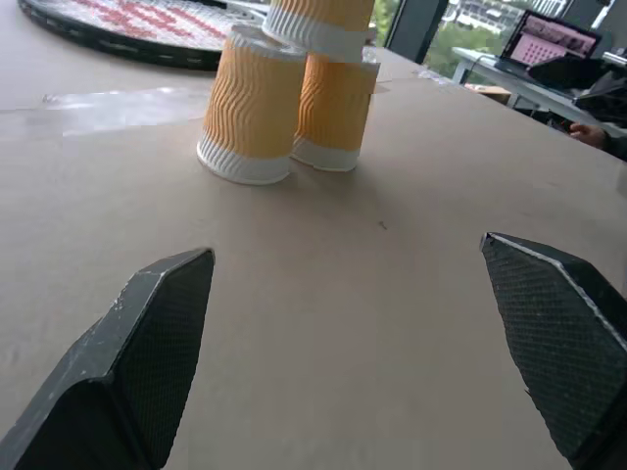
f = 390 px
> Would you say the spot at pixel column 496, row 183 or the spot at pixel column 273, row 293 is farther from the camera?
the spot at pixel column 496, row 183
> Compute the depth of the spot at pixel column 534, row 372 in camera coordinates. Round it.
8 cm
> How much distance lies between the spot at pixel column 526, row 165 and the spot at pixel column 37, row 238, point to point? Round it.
48 cm
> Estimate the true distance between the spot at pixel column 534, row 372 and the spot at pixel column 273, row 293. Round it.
13 cm
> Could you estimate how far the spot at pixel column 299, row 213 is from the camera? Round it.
25 cm
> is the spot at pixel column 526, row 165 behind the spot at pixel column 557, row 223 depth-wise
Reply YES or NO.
YES
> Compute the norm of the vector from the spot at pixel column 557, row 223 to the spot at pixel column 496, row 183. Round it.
7 cm
